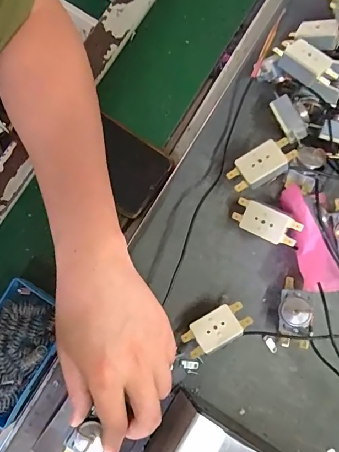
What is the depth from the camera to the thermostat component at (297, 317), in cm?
34.6
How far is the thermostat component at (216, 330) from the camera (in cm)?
34.2
